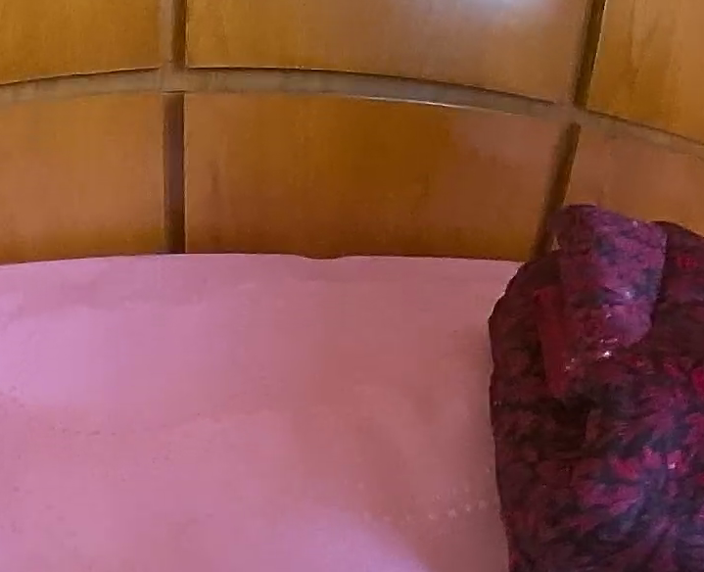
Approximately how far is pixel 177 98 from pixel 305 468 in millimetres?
362

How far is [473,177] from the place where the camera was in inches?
23.24

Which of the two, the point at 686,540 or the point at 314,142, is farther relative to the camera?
the point at 314,142

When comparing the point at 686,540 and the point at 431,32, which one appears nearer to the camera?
the point at 686,540

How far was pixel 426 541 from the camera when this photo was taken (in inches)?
9.19

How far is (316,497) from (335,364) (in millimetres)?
110

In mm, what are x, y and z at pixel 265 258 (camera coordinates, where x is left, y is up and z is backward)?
(70, 24, -493)

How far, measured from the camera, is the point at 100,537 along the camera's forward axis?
21.2 centimetres

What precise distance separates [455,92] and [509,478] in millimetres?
417

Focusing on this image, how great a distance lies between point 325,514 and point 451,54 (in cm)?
43.8

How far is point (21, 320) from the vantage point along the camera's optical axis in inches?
14.20

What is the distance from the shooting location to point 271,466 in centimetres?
26.4

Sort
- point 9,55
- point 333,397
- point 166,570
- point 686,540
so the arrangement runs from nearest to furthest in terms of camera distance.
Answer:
point 686,540
point 166,570
point 333,397
point 9,55

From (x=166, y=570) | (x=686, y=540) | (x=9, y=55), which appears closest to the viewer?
(x=686, y=540)

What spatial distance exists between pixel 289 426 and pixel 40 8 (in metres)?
0.41

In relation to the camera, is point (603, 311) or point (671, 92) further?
point (671, 92)

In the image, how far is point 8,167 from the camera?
0.47 m

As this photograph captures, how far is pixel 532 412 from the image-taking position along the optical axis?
23.1cm

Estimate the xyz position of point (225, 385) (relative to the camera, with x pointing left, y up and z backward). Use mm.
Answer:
(69, -53, -318)

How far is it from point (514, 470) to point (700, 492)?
3.39 inches

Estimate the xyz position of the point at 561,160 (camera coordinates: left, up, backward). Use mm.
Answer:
(-218, 140, -601)

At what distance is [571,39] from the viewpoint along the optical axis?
539mm

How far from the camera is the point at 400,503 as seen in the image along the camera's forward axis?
0.25 meters
